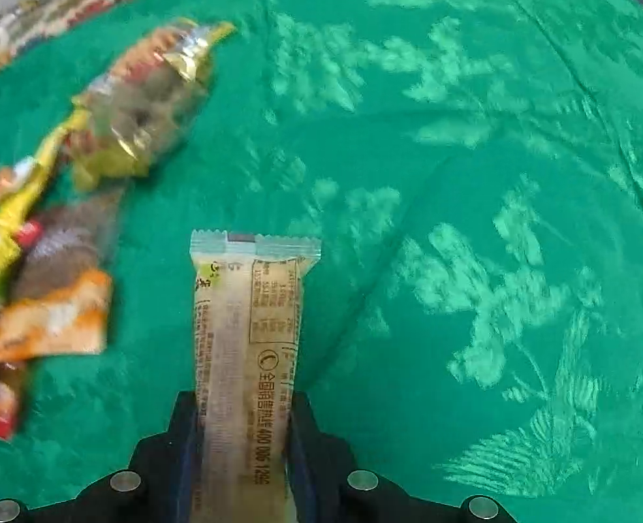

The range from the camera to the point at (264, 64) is 298 millimeters.
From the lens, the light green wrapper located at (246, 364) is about 101 millimeters away.
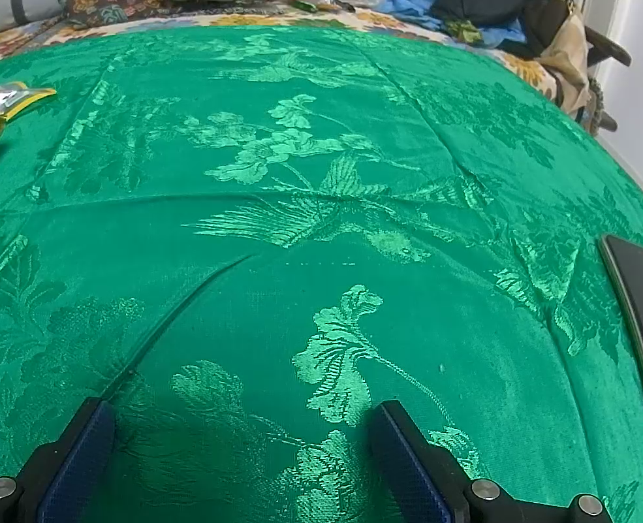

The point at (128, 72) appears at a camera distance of 291 millimeters.
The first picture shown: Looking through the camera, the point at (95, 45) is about 392 millimeters away.
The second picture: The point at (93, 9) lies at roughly 661 millimeters from the camera.
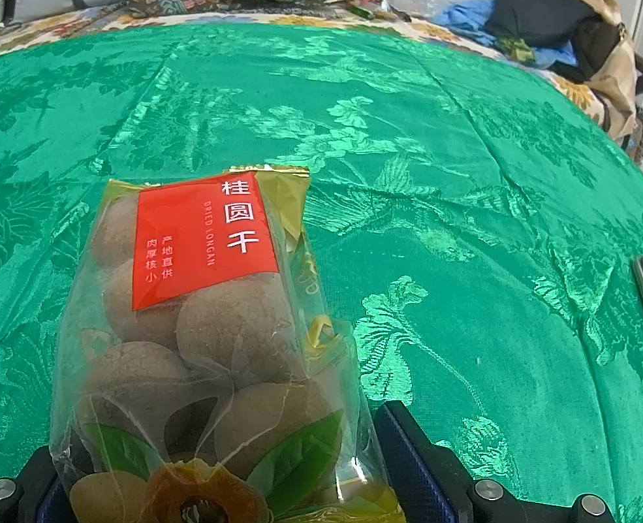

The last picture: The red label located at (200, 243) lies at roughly 93 millimeters from the camera.
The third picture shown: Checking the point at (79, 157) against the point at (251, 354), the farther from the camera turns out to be the point at (79, 157).
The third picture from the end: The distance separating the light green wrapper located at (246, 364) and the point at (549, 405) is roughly 150 millimeters.
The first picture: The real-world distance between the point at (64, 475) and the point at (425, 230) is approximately 247 millimeters.
